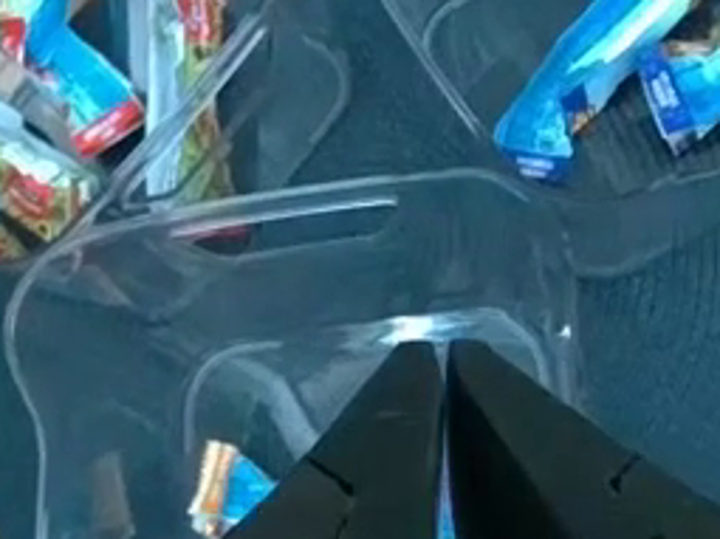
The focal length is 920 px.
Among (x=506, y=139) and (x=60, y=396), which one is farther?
(x=60, y=396)

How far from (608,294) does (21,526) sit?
0.247m

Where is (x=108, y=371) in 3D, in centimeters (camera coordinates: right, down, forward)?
(-10.3, 4.1, 38.0)

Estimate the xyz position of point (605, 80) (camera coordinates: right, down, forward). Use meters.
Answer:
(0.095, -0.073, 0.352)

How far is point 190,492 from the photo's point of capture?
0.354 metres

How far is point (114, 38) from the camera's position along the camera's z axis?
0.429m

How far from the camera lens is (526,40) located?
383 mm

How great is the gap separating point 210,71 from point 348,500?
338 mm

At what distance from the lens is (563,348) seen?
0.339m

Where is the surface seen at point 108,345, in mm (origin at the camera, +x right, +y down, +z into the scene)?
(-104, 31, 383)

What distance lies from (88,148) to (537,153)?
0.201 metres

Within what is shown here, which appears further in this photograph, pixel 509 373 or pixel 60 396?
pixel 60 396

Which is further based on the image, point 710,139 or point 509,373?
point 710,139

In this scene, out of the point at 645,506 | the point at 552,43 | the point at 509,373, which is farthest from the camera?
the point at 552,43

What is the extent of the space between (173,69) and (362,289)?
0.437 feet

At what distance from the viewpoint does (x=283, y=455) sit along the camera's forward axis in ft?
1.158

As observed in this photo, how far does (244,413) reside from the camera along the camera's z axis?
363 mm

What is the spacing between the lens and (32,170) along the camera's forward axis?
1.285 feet

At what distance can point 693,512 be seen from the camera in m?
0.067

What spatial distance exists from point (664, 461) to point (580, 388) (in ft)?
0.125

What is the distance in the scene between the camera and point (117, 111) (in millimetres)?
408

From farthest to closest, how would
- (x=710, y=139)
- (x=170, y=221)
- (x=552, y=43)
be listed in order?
1. (x=552, y=43)
2. (x=710, y=139)
3. (x=170, y=221)

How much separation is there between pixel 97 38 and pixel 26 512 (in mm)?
216
